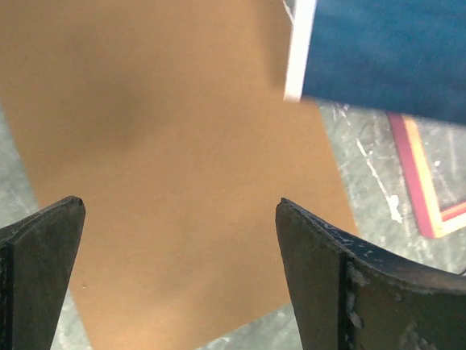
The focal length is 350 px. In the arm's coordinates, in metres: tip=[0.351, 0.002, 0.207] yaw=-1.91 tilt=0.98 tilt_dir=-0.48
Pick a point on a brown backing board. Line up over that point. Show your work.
Brown backing board: pixel (136, 54)
Spot straight below the gripper: (145, 195)
Offset right in the image ~ -0.011 m
Offset up in the image ~ 0.137 m
Image right, in the arm's axes = (cos(yaw), sin(yaw)) = (cos(-1.91), sin(-1.91)) = (-0.333, -0.943)
Image up, in the arm's axes = (-sin(yaw), cos(yaw)) = (0.943, -0.333)
Move = offset right * image right + offset up * image up = -0.011 * (-0.333, -0.943) + 0.137 * (0.943, -0.333) = (0.133, -0.035) m
Target = tip + move = (0.351, 0.002) + (0.133, -0.035) = (0.484, -0.033) m
Distance to move = sqrt(0.133**2 + (-0.035)**2) = 0.138 m
Lined up already (within 0.02 m)? 0.138 >= 0.02, so no
